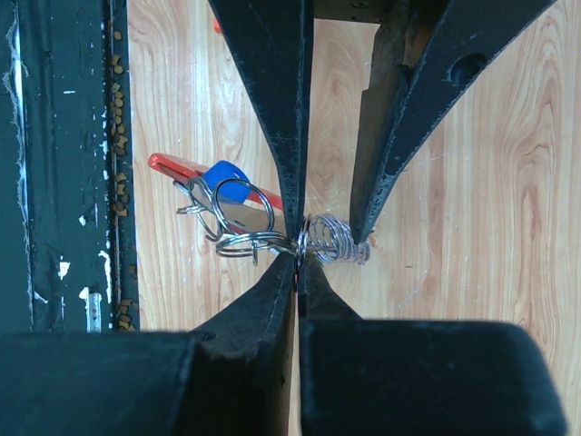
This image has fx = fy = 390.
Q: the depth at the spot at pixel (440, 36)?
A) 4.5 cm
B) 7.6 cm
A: B
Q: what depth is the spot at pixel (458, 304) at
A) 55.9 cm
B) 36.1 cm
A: B
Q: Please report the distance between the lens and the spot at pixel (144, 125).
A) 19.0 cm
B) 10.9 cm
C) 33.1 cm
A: C
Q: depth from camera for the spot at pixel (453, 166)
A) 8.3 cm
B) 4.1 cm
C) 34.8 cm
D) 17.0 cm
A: C
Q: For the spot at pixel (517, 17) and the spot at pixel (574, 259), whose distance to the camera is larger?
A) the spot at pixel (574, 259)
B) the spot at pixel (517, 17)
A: A
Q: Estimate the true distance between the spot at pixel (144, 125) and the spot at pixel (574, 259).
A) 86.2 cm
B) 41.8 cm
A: B
